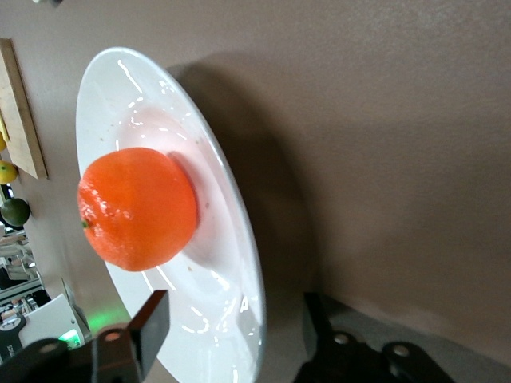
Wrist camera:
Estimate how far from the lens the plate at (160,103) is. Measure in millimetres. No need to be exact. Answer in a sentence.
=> Relative to the camera, the plate at (160,103) sits at a depth of 181 mm.
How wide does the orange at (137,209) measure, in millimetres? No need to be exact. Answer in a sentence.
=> Side to side, the width of the orange at (137,209) is about 67 mm.
